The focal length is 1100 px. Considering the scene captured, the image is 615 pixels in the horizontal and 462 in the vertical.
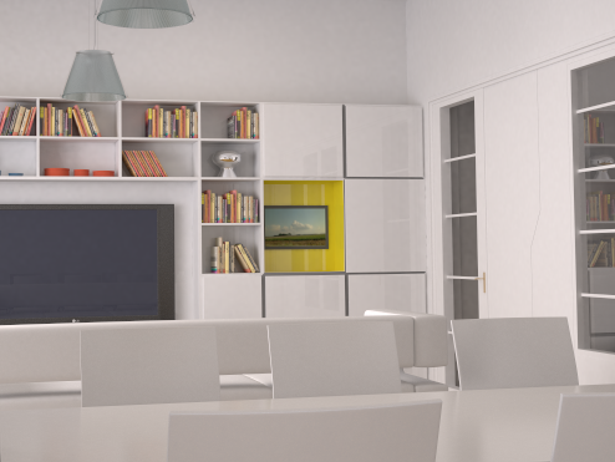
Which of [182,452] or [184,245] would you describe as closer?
[182,452]

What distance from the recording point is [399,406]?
1.87m

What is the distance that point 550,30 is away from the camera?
7.62m

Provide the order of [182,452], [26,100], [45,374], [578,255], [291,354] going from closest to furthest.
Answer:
[182,452] → [291,354] → [45,374] → [578,255] → [26,100]

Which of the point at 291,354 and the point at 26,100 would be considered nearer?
the point at 291,354

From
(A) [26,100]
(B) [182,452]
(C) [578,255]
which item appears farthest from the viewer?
(A) [26,100]

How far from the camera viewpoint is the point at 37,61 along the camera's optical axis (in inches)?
365

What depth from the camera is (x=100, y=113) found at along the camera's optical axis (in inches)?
367

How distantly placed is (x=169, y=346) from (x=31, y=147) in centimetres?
574

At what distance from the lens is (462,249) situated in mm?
9733

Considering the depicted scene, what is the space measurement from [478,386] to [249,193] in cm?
578

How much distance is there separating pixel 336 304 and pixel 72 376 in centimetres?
457

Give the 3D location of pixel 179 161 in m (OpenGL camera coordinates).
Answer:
(-1.11, 0.60, -9.51)

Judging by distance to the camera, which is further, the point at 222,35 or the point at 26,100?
the point at 222,35

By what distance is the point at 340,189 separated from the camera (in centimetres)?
970

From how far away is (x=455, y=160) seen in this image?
926cm

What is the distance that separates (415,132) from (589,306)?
2998 millimetres

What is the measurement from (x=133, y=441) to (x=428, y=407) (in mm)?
1057

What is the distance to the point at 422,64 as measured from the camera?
32.3 feet

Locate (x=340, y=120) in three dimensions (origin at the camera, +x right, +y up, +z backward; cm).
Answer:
(29, 97, -961)

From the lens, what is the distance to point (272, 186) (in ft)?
31.9

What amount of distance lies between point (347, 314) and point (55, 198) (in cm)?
269

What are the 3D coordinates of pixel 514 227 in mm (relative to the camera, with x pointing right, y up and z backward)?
(1518, 29, -8172)
